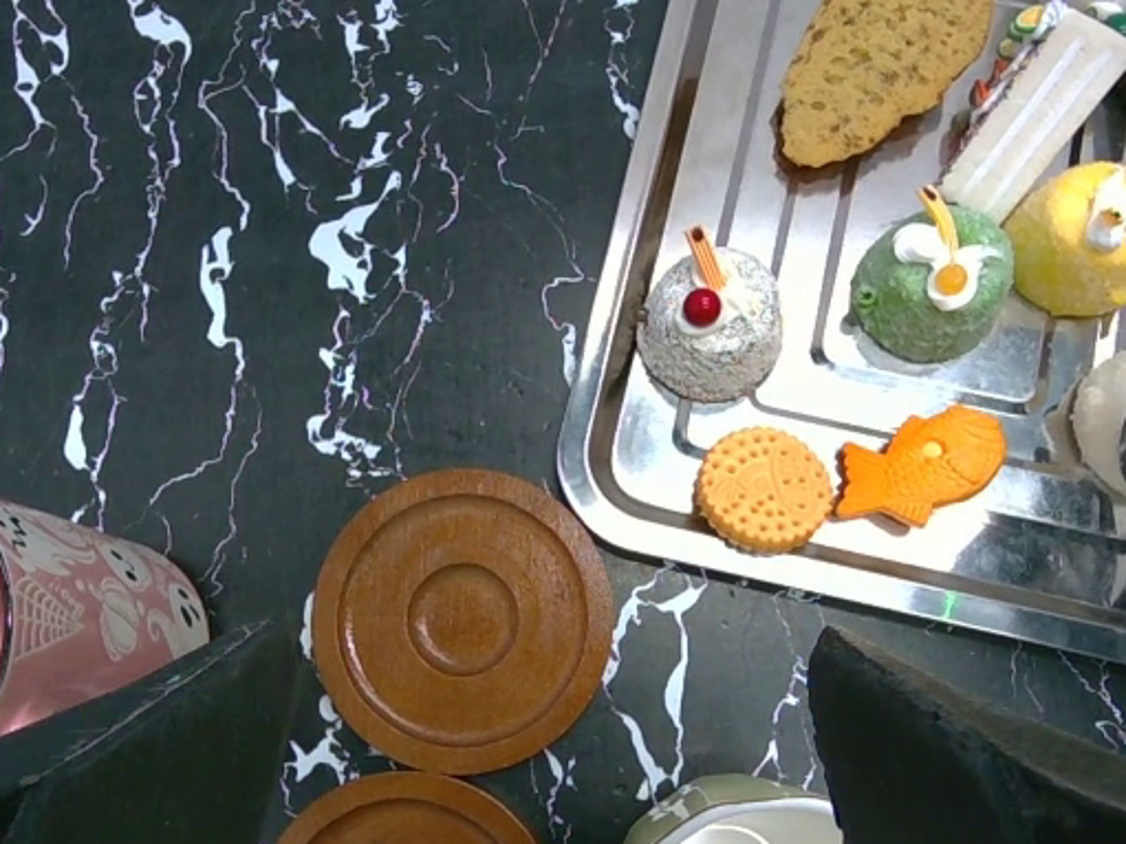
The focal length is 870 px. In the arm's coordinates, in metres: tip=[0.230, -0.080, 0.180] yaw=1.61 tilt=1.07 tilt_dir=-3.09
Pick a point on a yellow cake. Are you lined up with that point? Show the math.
Yellow cake: at (1087, 232)
Where the gripper would land if lowered vertically: (571, 679)
Error right in the image: about 0.183 m
Error up in the image: about 0.155 m
Image right, in the arm's axes = (cos(yaw), sin(yaw)) = (cos(1.61), sin(1.61)) = (-0.039, 0.999)
Image up, in the arm's axes = (-sin(yaw), cos(yaw)) = (-0.999, -0.039)
Move = error right * image right + error up * image up = 0.183 * (-0.039, 0.999) + 0.155 * (-0.999, -0.039) = (-0.162, 0.177) m
Target = tip + move = (0.230, -0.080) + (-0.162, 0.177) = (0.068, 0.097) m
Distance to move = sqrt((-0.162)^2 + 0.177^2) = 0.240 m
Lined up (within 0.02 m)? 0.240 >= 0.02, so no
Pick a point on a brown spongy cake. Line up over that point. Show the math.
Brown spongy cake: at (875, 65)
Where the gripper would land if lowered vertically: (571, 679)
Error right in the image: about 0.117 m
Error up in the image: about 0.233 m
Image right, in the arm's axes = (cos(yaw), sin(yaw)) = (cos(1.61), sin(1.61)) = (-0.039, 0.999)
Image up, in the arm's axes = (-sin(yaw), cos(yaw)) = (-0.999, -0.039)
Move = error right * image right + error up * image up = 0.117 * (-0.039, 0.999) + 0.233 * (-0.999, -0.039) = (-0.237, 0.108) m
Target = tip + move = (0.230, -0.080) + (-0.237, 0.108) = (-0.007, 0.028) m
Distance to move = sqrt((-0.237)^2 + 0.108^2) = 0.260 m
Already lined up (within 0.02 m)? 0.260 >= 0.02, so no
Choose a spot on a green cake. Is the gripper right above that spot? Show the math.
Green cake: at (924, 296)
Where the gripper would land if lowered vertically: (571, 679)
Error right in the image: about 0.124 m
Error up in the image: about 0.131 m
Image right, in the arm's axes = (cos(yaw), sin(yaw)) = (cos(1.61), sin(1.61)) = (-0.039, 0.999)
Image up, in the arm's axes = (-sin(yaw), cos(yaw)) = (-0.999, -0.039)
Move = error right * image right + error up * image up = 0.124 * (-0.039, 0.999) + 0.131 * (-0.999, -0.039) = (-0.136, 0.119) m
Target = tip + move = (0.230, -0.080) + (-0.136, 0.119) = (0.094, 0.039) m
Distance to move = sqrt((-0.136)^2 + 0.119^2) = 0.181 m
Lined up (within 0.02 m)? 0.181 >= 0.02, so no
